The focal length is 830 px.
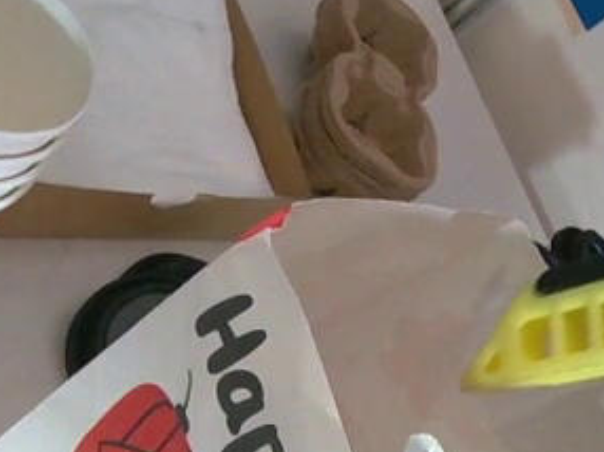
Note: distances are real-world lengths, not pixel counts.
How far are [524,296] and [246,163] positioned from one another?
15.11 inches

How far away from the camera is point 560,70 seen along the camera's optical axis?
93.0 centimetres

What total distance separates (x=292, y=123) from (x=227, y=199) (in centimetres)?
18.1

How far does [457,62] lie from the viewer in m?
0.941

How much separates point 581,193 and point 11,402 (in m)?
0.674

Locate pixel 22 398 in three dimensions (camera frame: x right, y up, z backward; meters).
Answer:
(-0.132, -0.083, -0.418)

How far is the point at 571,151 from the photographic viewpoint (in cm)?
91.6

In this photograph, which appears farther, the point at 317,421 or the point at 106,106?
the point at 106,106

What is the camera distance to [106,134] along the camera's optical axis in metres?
0.500

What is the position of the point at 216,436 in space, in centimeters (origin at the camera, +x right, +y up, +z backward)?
(-1.8, -4.6, -18.4)

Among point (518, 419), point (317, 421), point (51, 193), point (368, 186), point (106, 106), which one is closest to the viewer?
point (317, 421)

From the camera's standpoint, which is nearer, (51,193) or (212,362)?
(212,362)

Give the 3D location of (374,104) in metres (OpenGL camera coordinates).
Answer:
(0.057, 0.093, -0.647)

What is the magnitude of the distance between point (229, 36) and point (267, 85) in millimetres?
47

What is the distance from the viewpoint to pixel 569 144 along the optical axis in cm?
91.7

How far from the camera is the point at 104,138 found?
49.8 centimetres

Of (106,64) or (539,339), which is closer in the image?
(539,339)

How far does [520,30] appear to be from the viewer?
3.180 feet

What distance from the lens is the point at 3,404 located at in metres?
0.411

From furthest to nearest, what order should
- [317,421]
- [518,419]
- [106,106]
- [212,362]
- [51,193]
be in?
[106,106] > [51,193] > [518,419] > [212,362] > [317,421]

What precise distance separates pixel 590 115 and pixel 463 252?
71.8 cm

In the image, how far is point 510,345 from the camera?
0.199 m

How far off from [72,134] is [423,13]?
1.844 ft
